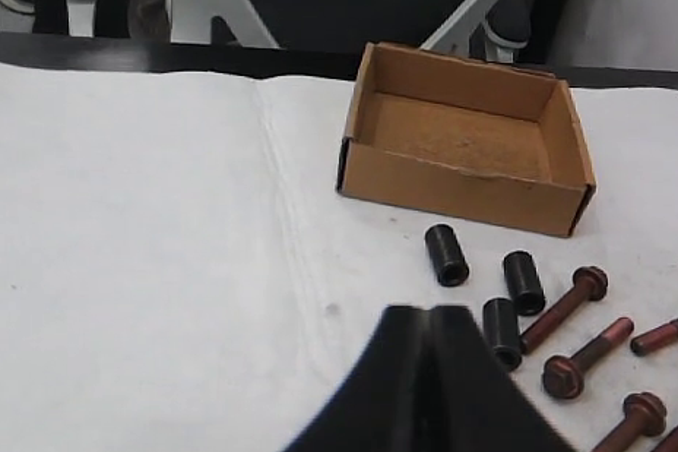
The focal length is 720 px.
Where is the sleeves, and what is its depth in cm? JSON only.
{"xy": [450, 253], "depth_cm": 38.8}
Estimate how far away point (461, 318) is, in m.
0.109
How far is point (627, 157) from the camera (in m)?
0.559
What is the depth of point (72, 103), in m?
0.471
